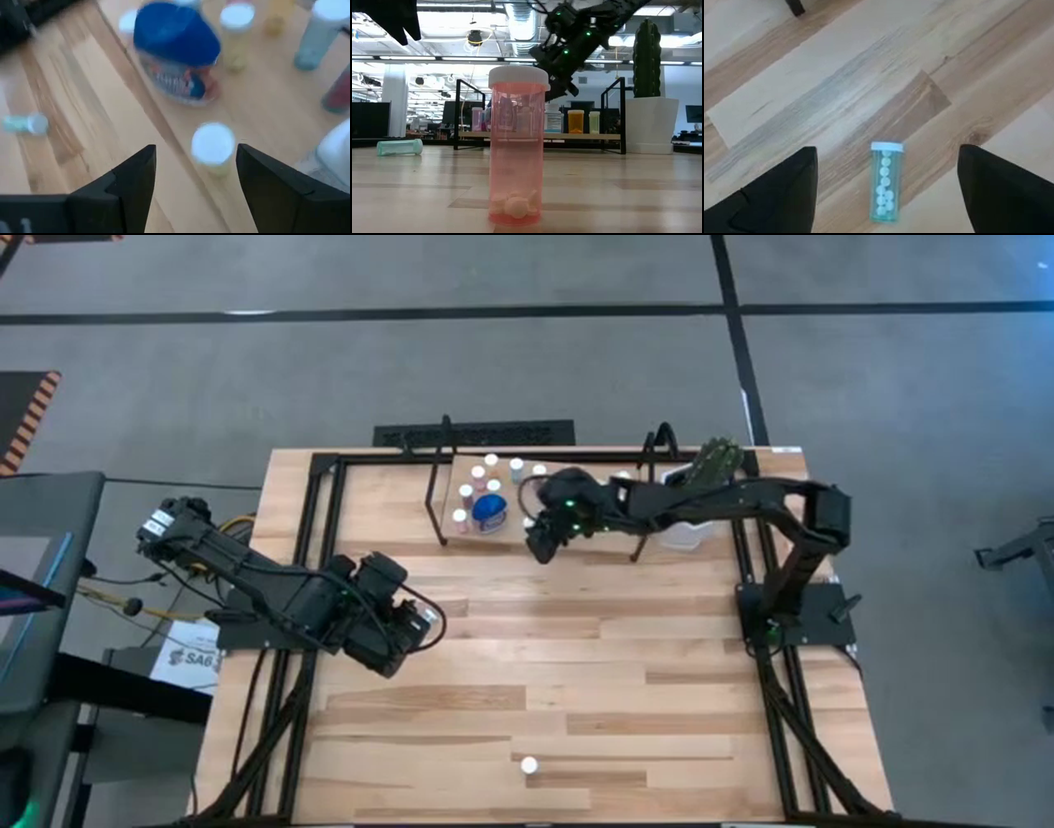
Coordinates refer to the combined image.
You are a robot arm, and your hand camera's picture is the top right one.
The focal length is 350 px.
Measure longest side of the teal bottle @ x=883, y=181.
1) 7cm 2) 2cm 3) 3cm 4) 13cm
1) 7cm

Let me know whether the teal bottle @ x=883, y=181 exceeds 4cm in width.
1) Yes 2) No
2) No

